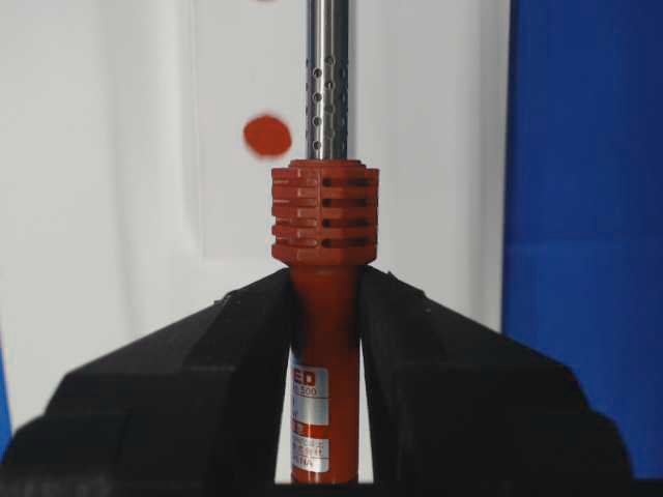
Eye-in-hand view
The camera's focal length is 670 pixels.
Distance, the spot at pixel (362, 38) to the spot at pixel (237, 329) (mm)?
211 millimetres.
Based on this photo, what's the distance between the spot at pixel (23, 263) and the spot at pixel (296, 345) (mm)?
167 millimetres.
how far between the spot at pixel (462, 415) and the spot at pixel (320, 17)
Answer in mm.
104 millimetres.
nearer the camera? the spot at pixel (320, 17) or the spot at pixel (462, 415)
The spot at pixel (462, 415).
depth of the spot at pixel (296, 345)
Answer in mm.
155 millimetres.
